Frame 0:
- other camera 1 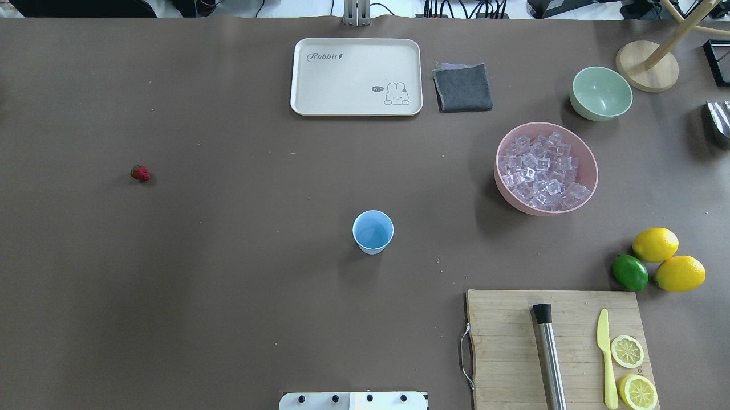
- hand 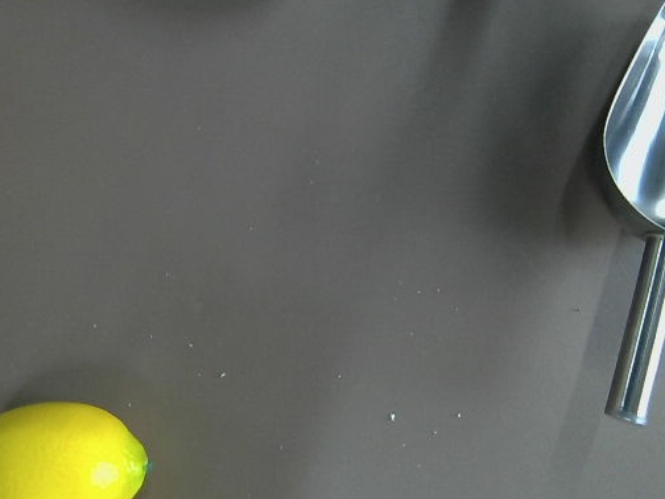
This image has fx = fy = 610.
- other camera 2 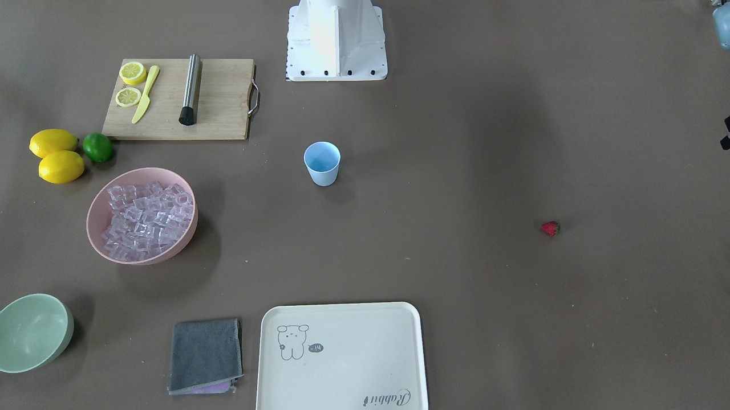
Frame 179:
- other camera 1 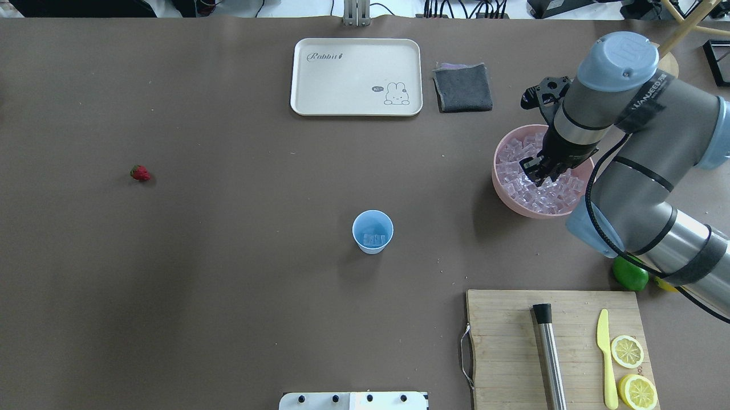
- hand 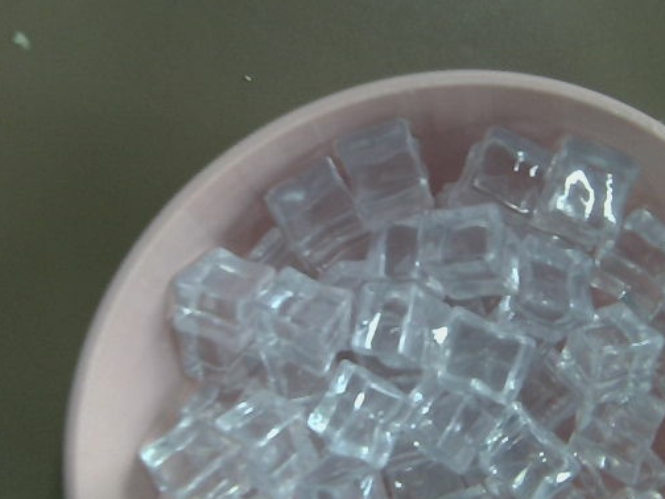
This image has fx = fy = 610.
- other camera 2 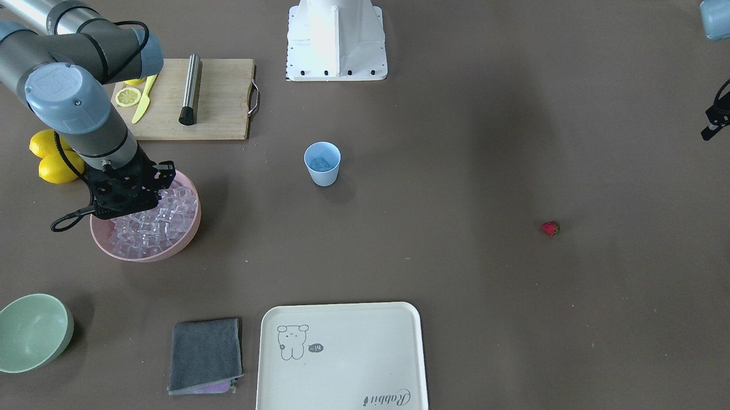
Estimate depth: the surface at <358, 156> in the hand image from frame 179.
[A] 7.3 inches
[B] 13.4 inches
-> A
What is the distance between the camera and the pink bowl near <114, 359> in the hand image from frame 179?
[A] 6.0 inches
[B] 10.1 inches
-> A
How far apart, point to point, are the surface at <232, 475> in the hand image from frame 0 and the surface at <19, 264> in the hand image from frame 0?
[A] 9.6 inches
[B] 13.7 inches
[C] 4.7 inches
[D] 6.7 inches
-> D
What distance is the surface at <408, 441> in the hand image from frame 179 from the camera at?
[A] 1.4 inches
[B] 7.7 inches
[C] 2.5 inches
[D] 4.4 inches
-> B
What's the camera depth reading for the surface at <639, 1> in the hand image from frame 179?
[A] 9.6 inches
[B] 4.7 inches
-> A
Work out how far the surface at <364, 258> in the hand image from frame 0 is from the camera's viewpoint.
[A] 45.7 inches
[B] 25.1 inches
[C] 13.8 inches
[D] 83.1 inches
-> C
